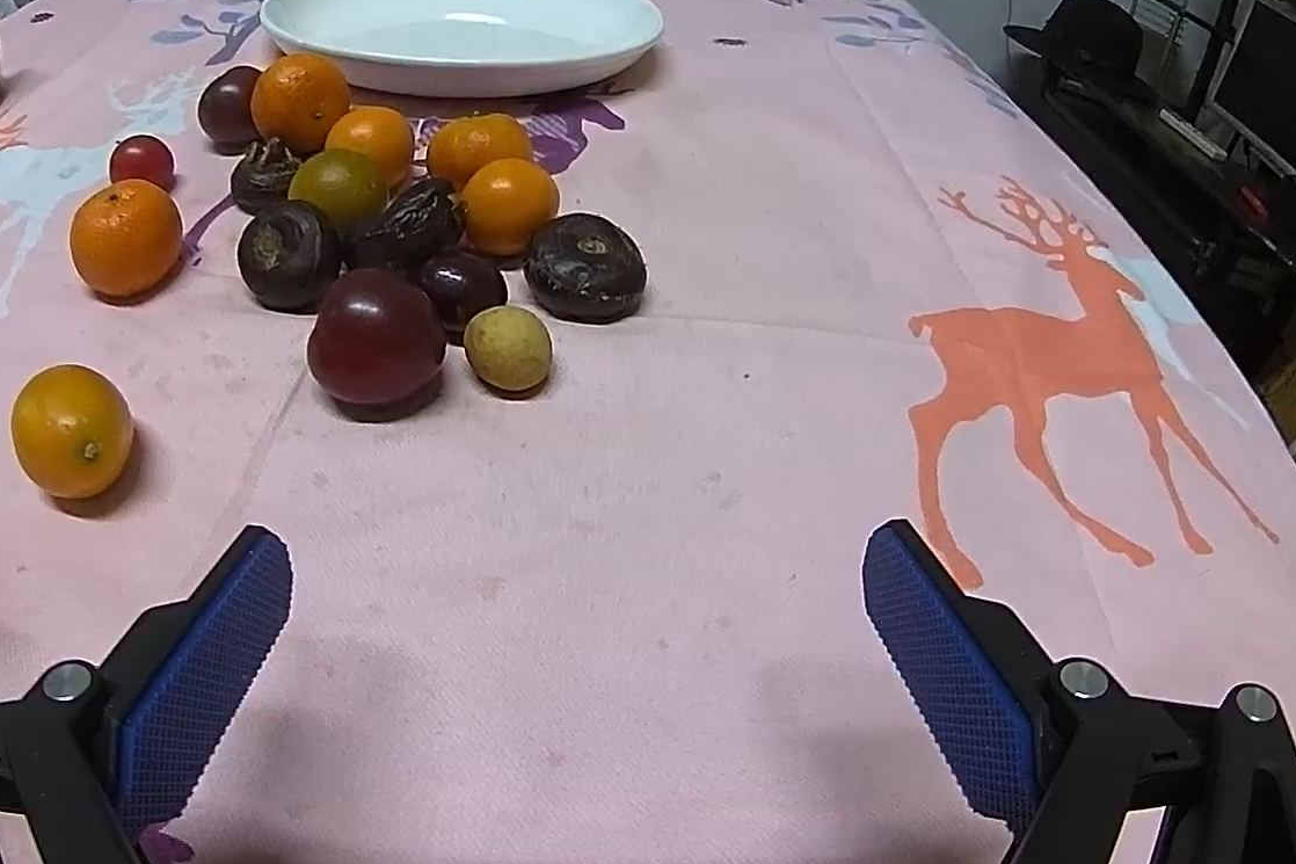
(1) For a viewer looking at a mirror reflection of this photo, which item sits on the right-hand side, the tangerine at column 128, row 227 or the dark fruit at column 585, row 269?
Solution: the tangerine
(2) If something is placed just right of the tangerine at column 128, row 227 in the picture, is it on the side of the tangerine at column 128, row 227 that faces the dark cherry at column 463, row 285?
Solution: yes
